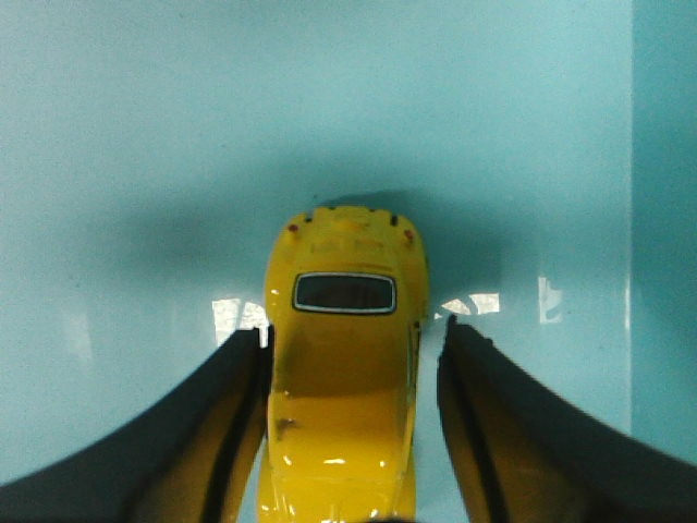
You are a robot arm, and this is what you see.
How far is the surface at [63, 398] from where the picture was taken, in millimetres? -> 177 mm
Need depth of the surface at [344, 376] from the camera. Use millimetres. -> 121 mm
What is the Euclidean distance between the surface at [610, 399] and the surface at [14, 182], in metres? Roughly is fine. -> 0.20 m
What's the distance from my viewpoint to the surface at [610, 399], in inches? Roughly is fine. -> 7 in
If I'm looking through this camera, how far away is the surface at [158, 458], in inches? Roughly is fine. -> 3 in
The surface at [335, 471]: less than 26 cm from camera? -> yes
